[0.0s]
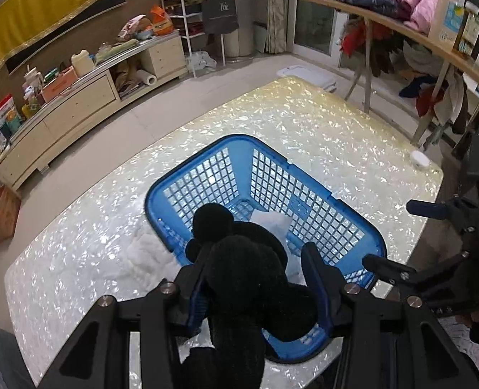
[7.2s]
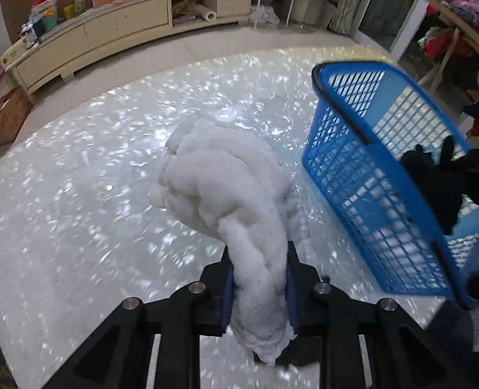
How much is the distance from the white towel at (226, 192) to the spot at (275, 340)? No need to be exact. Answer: ~84 mm
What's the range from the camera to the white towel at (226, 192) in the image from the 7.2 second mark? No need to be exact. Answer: ~97 mm
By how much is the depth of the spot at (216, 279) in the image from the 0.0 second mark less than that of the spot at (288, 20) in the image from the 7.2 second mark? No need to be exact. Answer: 1289 mm
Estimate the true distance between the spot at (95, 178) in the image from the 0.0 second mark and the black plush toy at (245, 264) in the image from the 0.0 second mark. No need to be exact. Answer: ~1278 mm
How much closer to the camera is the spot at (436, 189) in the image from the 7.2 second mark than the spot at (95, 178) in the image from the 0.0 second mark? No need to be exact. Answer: 895 mm
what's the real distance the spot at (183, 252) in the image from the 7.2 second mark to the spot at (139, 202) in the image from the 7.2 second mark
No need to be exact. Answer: ~80 mm
